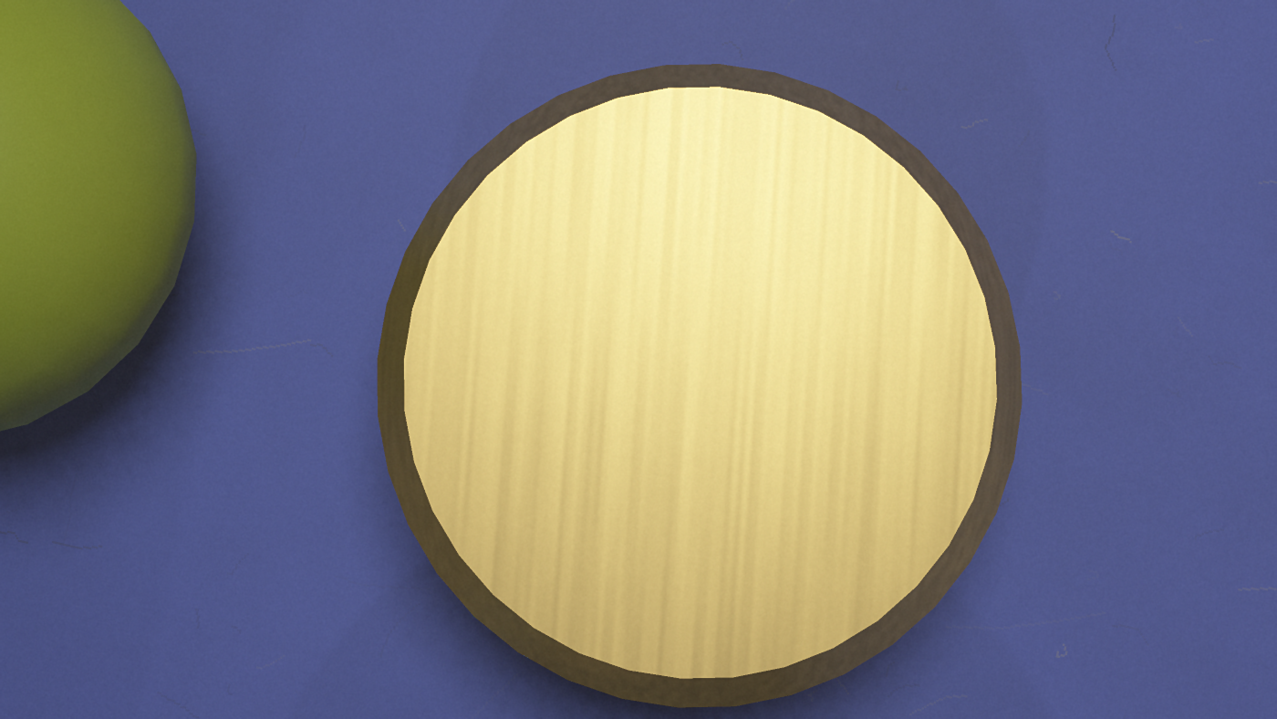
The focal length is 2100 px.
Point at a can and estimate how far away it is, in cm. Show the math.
Pixel: (699, 385)
Edges: (384, 448), (1015, 322)
Apparent size = sqrt((1015 - 384)^2 + (448 - 322)^2) = 643 px
Real size ≈ 8.4 cm
Depth = focal length * real size / apparent size = 2100 * 8.4 / 643 = 27.4 cm
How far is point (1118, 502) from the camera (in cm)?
30.6
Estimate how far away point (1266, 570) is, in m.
0.305
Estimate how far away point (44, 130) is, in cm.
25.2
